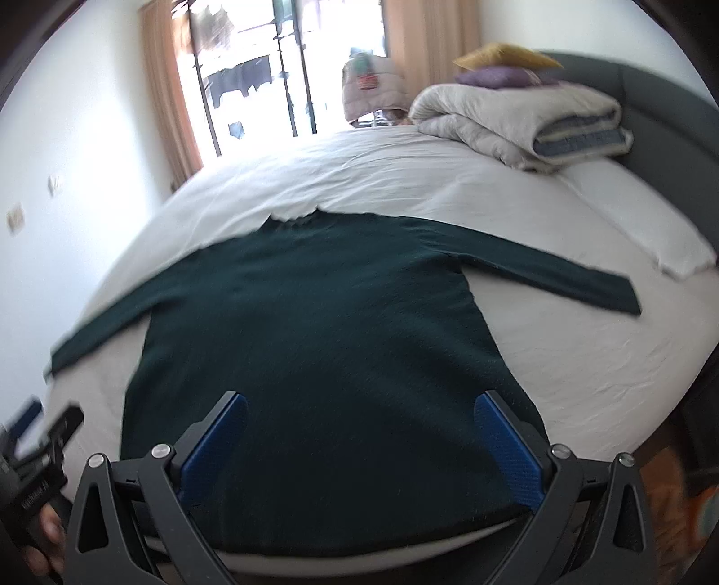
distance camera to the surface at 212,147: 1963 mm.
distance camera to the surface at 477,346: 262 mm.
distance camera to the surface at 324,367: 260 mm.
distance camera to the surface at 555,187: 661 mm.
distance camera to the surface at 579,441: 178 mm.
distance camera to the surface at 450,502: 162 mm.
